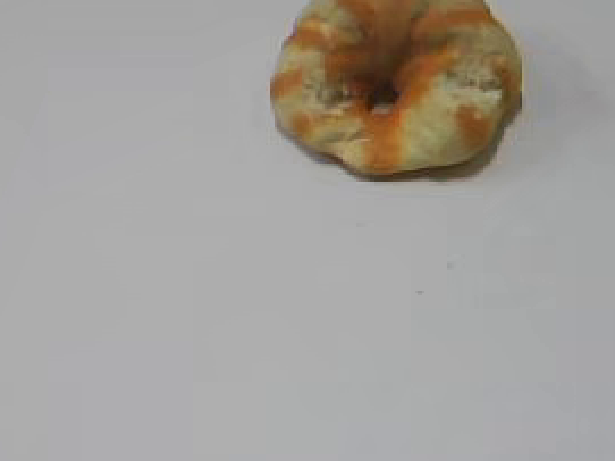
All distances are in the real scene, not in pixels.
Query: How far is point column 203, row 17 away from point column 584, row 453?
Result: 28.0 cm
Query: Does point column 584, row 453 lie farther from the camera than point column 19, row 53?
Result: no
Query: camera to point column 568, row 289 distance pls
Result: 40.8 cm
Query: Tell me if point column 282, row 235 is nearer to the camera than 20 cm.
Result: no
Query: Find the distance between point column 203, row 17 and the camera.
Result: 53.2 cm
